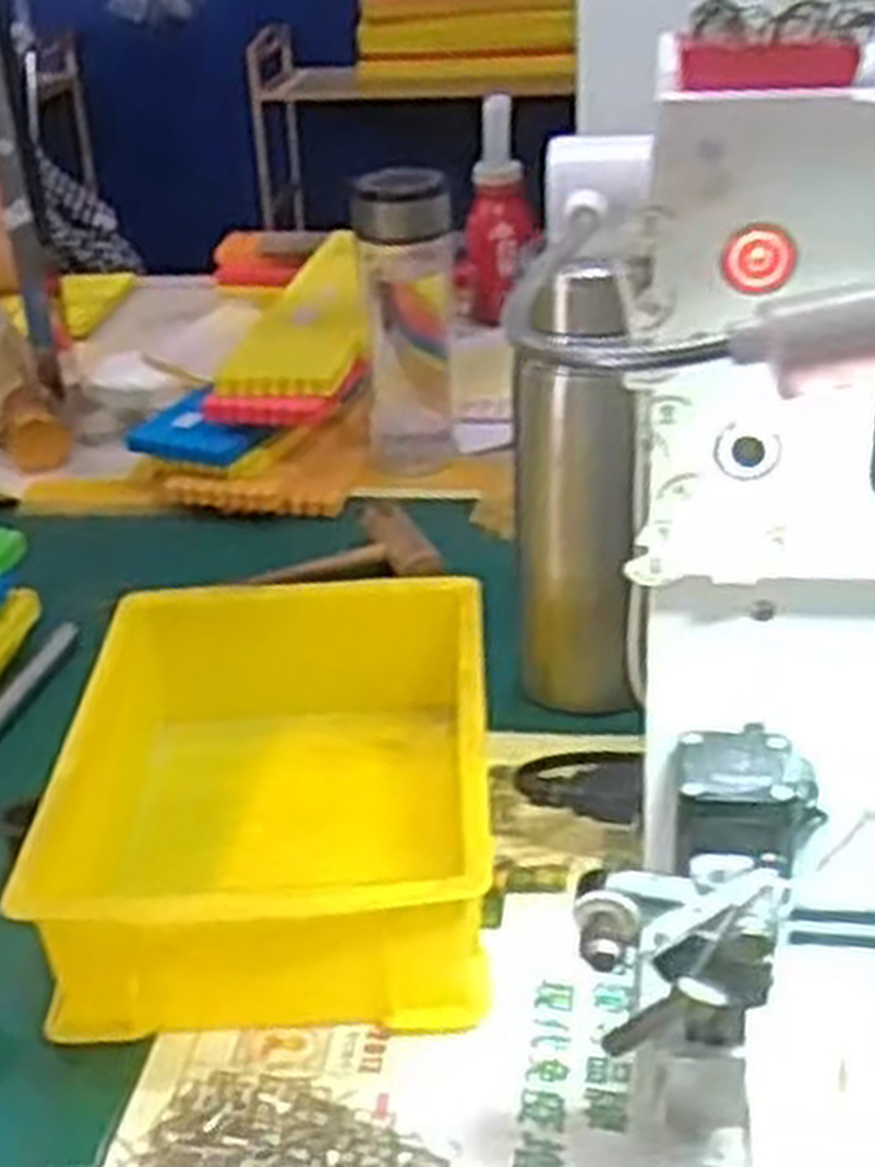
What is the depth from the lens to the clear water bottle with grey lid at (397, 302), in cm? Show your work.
Edges: (397, 167), (424, 470)
Physical span across the view ≈ 20.6 cm
Span in the image = √((424 − 397)² + (470 − 167)²) = 304 px
Focal length ≈ 1470 px
Distance from the camera = focal length × physical span / span in the image = 1470 × 20.6 / 304 = 99.6 cm
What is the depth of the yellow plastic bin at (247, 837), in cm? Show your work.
Edges: (5, 881), (492, 878)
Physical span across the view ≈ 21.1 cm
Span in the image = √((492 − 5)² + (881 − 878)²) = 487 px
Distance from the camera = focal length × physical span / span in the image = 1470 × 21.1 / 487 = 63.7 cm
